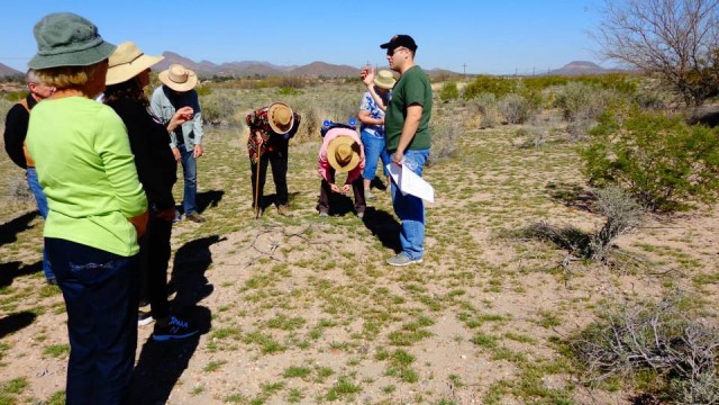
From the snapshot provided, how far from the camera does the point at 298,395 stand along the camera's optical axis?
3027 millimetres

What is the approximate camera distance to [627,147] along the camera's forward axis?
6027mm

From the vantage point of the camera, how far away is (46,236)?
6.92 feet

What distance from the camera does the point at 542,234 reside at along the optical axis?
214 inches

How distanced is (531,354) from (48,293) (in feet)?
14.8

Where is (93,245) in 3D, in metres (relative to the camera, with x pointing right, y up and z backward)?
(-1.19, -0.19, -2.06)

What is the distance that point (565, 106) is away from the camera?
16766mm

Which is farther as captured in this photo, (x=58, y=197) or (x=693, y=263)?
(x=693, y=263)

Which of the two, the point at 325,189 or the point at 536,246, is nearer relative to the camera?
the point at 536,246

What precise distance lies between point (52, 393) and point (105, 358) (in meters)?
1.26

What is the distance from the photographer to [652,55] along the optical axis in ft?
44.7

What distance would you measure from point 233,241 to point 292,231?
2.41 ft

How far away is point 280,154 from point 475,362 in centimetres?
393

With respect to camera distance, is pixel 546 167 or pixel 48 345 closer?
pixel 48 345

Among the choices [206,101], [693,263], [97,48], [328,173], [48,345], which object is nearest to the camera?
[97,48]

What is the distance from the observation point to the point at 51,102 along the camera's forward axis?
1.97 meters

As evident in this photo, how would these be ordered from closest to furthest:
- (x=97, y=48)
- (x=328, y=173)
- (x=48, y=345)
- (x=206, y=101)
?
(x=97, y=48)
(x=48, y=345)
(x=328, y=173)
(x=206, y=101)

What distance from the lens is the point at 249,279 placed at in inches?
185

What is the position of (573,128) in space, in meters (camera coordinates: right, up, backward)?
(5.80, 1.99, -12.50)

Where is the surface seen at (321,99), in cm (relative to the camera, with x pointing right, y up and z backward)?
(-164, 449, -2016)

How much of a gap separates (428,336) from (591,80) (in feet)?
76.5

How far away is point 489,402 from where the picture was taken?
290cm

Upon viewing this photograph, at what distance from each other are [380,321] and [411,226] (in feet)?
4.03
